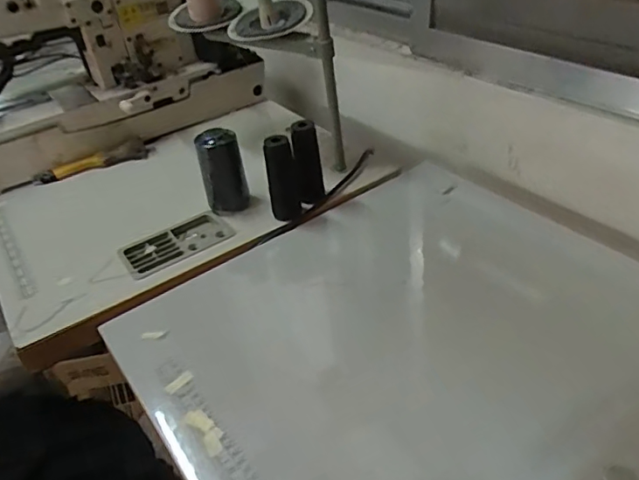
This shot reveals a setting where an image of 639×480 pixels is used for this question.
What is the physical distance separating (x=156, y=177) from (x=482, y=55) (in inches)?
24.41

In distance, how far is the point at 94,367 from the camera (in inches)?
40.68

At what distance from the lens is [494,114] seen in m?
0.886

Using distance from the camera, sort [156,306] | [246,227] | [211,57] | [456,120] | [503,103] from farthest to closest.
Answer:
[211,57]
[456,120]
[503,103]
[246,227]
[156,306]

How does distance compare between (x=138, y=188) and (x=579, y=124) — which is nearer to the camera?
(x=579, y=124)

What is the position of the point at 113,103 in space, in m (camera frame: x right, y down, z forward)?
(-0.364, -0.240, 0.947)

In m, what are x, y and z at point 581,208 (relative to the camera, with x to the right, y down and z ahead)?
(0.397, -0.048, 0.818)

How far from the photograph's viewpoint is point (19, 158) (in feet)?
2.919

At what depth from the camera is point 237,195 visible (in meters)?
0.831

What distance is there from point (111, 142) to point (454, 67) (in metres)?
0.620

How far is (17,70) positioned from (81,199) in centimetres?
68.1

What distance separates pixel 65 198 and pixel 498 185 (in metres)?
0.753

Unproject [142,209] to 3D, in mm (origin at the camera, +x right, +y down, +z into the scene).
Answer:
(-336, -58, 1021)

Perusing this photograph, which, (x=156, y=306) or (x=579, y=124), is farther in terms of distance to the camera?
(x=579, y=124)

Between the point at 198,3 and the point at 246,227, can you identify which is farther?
the point at 198,3

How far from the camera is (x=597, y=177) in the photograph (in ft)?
2.570

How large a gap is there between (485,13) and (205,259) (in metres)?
0.698

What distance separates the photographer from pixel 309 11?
803 mm

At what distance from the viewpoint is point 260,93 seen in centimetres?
114.6

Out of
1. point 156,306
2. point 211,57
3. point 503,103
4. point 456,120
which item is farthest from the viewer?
point 211,57

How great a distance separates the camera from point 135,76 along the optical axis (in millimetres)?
970

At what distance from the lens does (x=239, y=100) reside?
1.107 metres

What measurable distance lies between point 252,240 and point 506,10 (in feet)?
2.103
